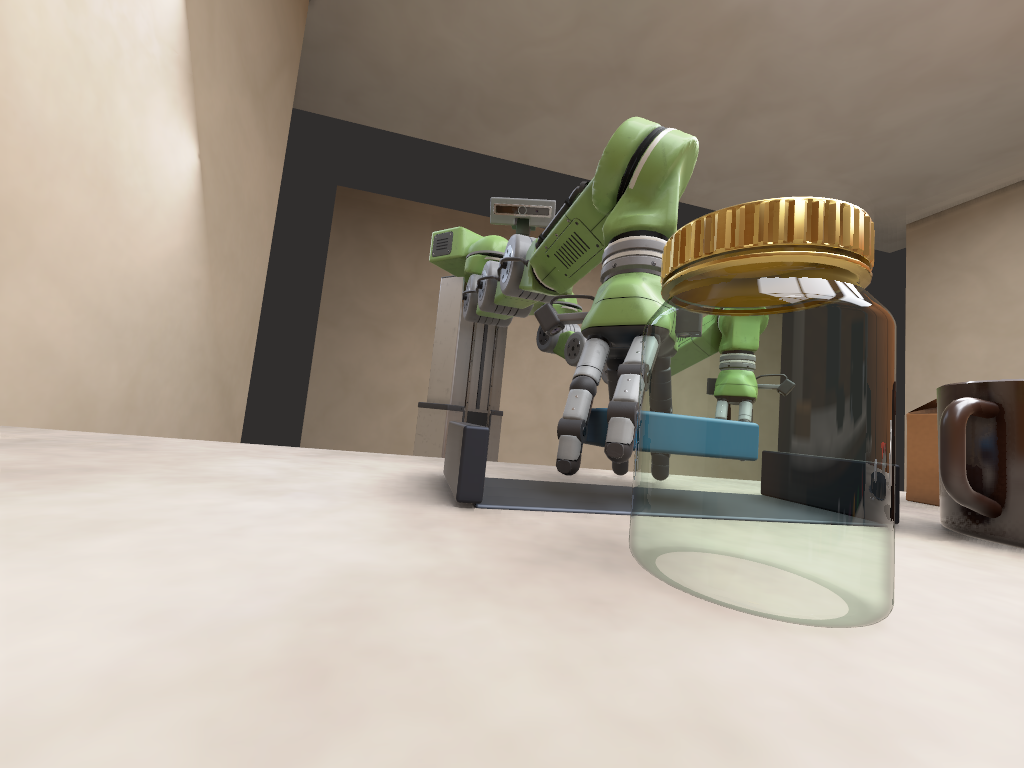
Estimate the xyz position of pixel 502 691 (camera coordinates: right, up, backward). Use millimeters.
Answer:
(-2, -53, -70)

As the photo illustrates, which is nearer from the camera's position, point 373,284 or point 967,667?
point 967,667

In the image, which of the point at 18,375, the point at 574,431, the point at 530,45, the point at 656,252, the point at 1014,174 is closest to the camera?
the point at 574,431

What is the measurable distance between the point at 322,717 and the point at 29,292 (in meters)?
1.11

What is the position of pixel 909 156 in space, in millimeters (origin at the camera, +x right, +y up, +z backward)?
(2478, 1418, -2538)

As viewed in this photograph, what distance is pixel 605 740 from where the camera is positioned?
6.1 centimetres

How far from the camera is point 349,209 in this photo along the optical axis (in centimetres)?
352.2

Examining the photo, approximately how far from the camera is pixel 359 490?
22.6cm

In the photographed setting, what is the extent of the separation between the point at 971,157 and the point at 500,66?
291.4 centimetres

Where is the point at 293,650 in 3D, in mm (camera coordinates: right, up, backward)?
(-41, -50, -76)

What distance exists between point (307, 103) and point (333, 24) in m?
0.69

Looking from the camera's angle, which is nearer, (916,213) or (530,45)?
(530,45)

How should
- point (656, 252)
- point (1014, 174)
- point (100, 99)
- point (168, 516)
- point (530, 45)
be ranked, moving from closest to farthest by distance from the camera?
point (168, 516) → point (656, 252) → point (100, 99) → point (530, 45) → point (1014, 174)

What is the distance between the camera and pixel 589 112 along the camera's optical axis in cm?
243.3

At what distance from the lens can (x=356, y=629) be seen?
8.5 centimetres

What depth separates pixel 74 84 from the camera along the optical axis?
781 millimetres

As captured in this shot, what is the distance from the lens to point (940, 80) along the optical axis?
201.3 centimetres

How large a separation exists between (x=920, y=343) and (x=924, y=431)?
147.91 inches

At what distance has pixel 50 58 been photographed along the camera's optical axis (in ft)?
2.39

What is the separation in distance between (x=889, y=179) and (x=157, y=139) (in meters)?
3.95

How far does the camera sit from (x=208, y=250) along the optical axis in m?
1.31

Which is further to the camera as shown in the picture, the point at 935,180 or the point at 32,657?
the point at 935,180

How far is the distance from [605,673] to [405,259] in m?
3.83
